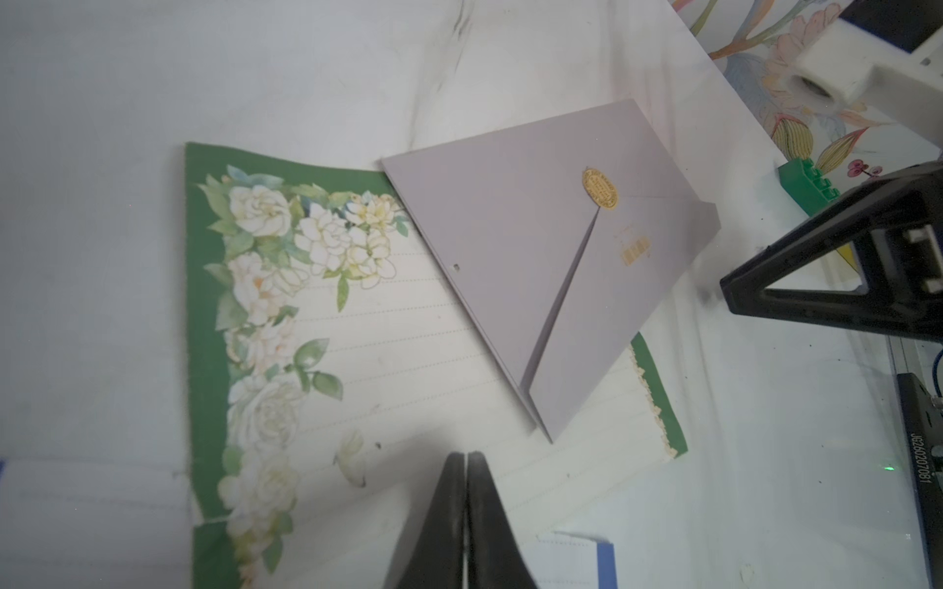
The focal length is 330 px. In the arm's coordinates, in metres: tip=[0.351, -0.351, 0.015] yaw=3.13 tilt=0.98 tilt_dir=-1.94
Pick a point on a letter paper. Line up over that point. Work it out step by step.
Letter paper: at (357, 366)
Where the gripper would land: (459, 472)
Gap right in the picture ≈ -0.033 m
Gap up in the picture ≈ 0.027 m
Picture right, in the arm's axes = (cos(yaw), sin(yaw)) = (cos(3.13), sin(3.13)) = (-1.000, 0.012)
Picture up, in the arm's axes = (-sin(yaw), cos(yaw)) = (-0.012, -1.000)
Move = gap right × picture right + gap up × picture up = -0.033 × (-1.000, 0.012) + 0.027 × (-0.012, -1.000) = (0.033, -0.027) m
Goal = tip + move = (0.351, -0.351) + (0.033, -0.027) = (0.384, -0.378) m
Distance to move = √(0.033² + (-0.027)²) = 0.043 m
Lined up to begin with (within 0.02 m)? 0.043 ≥ 0.02, so no
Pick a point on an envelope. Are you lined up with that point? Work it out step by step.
Envelope: at (510, 244)
Where the gripper would land: (459, 472)
Gap right in the picture ≈ 0.022 m
Gap up in the picture ≈ 0.079 m
Picture right, in the arm's axes = (cos(yaw), sin(yaw)) = (cos(3.13), sin(3.13)) = (-1.000, 0.012)
Picture up, in the arm's axes = (-sin(yaw), cos(yaw)) = (-0.012, -1.000)
Move = gap right × picture right + gap up × picture up = 0.022 × (-1.000, 0.012) + 0.079 × (-0.012, -1.000) = (-0.023, -0.079) m
Goal = tip + move = (0.351, -0.351) + (-0.023, -0.079) = (0.328, -0.430) m
Distance to move = √((-0.023)² + (-0.079)²) = 0.082 m
Lined up (within 0.02 m)? 0.082 ≥ 0.02, so no
